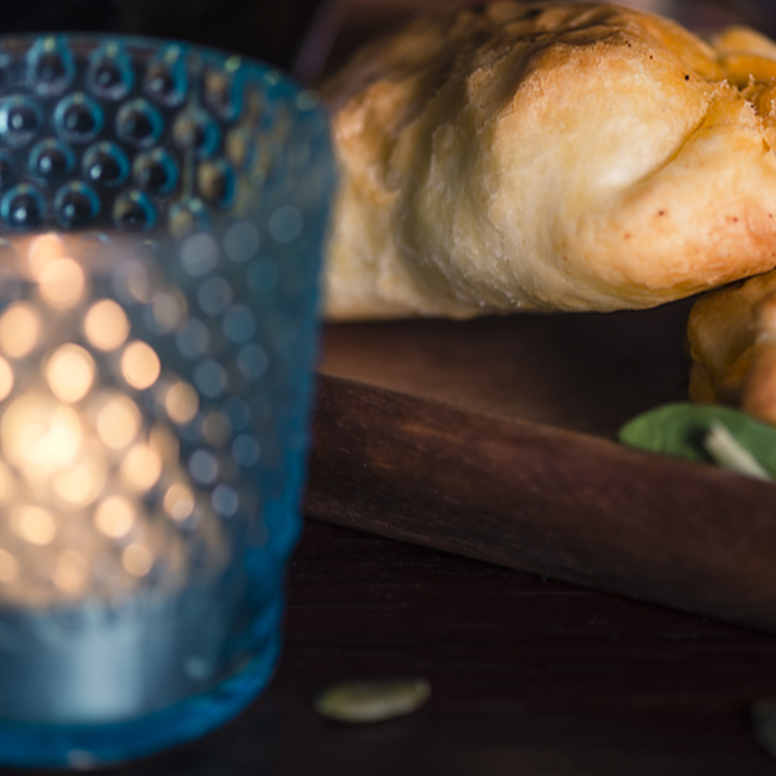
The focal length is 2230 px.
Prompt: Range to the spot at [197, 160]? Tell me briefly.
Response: Depth: 334 millimeters.

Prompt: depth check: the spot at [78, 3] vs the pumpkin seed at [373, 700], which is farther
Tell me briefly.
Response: Probably the spot at [78, 3].

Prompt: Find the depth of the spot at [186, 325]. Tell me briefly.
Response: 280 millimeters.

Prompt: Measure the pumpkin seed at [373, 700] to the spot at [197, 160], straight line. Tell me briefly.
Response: About 86 millimeters.

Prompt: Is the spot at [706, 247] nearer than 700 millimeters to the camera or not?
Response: Yep.

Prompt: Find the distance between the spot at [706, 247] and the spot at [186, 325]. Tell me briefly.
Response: Roughly 94 millimeters in a straight line.

